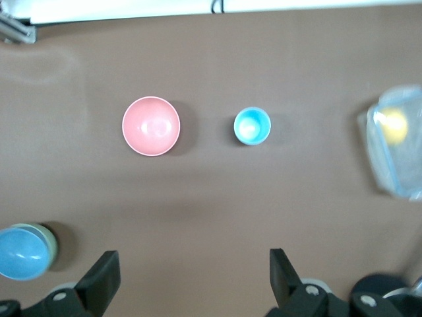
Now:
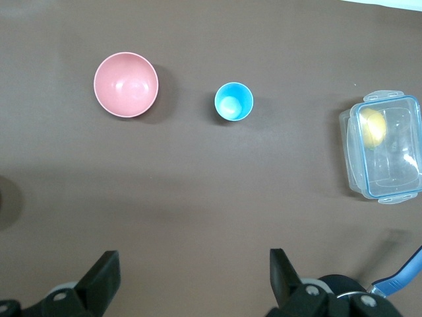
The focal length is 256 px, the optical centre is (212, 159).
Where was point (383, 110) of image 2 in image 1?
[401, 108]
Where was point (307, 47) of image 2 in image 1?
[314, 57]
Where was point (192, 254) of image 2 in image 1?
[234, 270]
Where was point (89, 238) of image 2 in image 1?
[139, 266]
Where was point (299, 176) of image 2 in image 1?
[325, 182]
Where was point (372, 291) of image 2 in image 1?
[417, 288]
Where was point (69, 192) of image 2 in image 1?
[116, 228]
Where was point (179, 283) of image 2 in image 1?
[226, 298]
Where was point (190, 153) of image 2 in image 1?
[218, 177]
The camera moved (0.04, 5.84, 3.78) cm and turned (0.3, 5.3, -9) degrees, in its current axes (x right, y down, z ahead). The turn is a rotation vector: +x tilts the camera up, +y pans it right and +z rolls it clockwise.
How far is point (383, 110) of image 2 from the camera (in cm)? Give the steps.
Same point in image 1: (401, 108)
Lens distortion: small
Corrected for the turn = (401, 108) rotated by (-0.3, -5.3, 9) degrees = (372, 139)
Shift in y = 139 - 110 = 29 px
Pixels from centre = 139 - 159 = -20 px
Depth = (focal length * move down - pixels from centre * move ahead) / shift = (256 * 5.84 - (-20) * 3.78) / 29 = (1495.04 - (-75.6)) / 29 = 1570.64 / 29 = 54.2 cm
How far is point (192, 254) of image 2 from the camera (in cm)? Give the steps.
Same point in image 1: (234, 270)
Lens distortion: small
Corrected for the turn = (234, 270) rotated by (-0.3, -5.3, 9) degrees = (193, 272)
Shift in y = 272 - 254 = 18 px
Pixels from centre = 272 - 159 = 113 px
Depth = (focal length * move down - pixels from centre * move ahead) / shift = (256 * 5.84 - 113 * 3.78) / 18 = (1495.04 - 427.14) / 18 = 1067.9 / 18 = 59.3 cm
